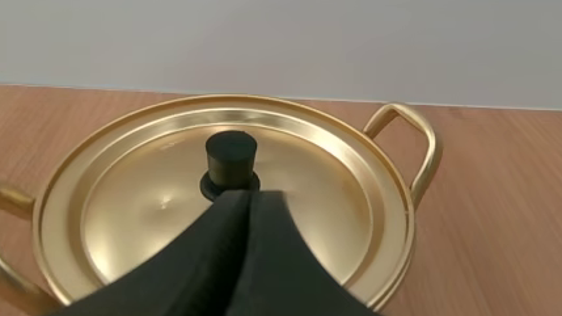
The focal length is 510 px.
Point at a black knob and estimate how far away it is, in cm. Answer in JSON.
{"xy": [231, 148], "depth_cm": 22.5}
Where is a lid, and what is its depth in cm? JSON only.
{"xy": [126, 192], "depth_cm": 23.5}
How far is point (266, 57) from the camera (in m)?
0.43
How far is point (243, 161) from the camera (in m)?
0.22
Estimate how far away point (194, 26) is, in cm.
41.3
